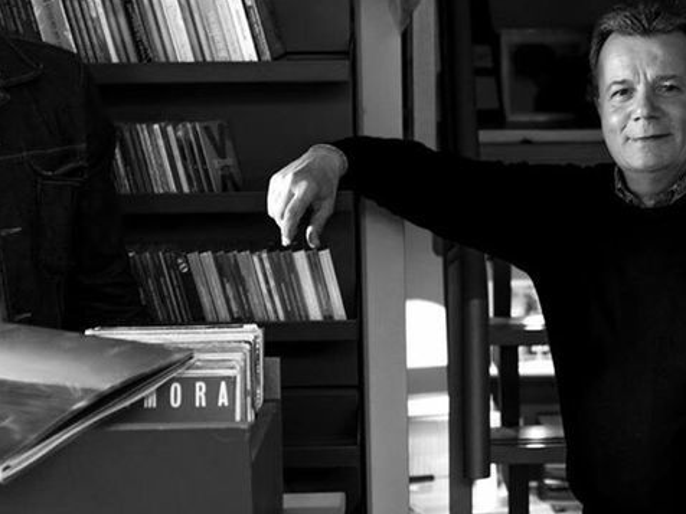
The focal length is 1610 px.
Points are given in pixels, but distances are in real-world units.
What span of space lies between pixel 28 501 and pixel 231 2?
1.67 metres

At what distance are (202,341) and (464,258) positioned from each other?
1.30 meters

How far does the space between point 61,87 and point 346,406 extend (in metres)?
0.91

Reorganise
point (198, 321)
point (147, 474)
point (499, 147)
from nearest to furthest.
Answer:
point (147, 474) → point (198, 321) → point (499, 147)

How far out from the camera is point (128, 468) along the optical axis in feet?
3.89

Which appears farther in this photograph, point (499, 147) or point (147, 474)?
point (499, 147)

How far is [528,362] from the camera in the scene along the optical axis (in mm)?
5543

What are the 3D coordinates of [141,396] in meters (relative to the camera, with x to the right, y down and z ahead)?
(-0.15, 0.10, 1.21)

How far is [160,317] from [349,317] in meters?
0.32

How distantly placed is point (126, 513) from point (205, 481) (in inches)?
2.4

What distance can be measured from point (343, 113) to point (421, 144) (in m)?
0.44

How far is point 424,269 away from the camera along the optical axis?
5.53 m

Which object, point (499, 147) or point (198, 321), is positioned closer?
point (198, 321)

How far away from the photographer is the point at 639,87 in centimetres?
215

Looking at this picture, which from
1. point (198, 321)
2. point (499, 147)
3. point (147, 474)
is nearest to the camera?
point (147, 474)

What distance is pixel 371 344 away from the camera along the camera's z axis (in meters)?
2.58

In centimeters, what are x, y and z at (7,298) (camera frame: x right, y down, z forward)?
(-41, 5, 206)

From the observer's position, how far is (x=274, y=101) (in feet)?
9.40

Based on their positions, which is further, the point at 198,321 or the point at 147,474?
the point at 198,321

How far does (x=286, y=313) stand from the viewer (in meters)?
2.75

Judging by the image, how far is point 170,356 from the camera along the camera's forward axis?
1.23 metres

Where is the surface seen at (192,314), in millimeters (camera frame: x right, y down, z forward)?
(-251, 98, 2751)

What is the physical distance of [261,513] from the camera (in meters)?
1.27
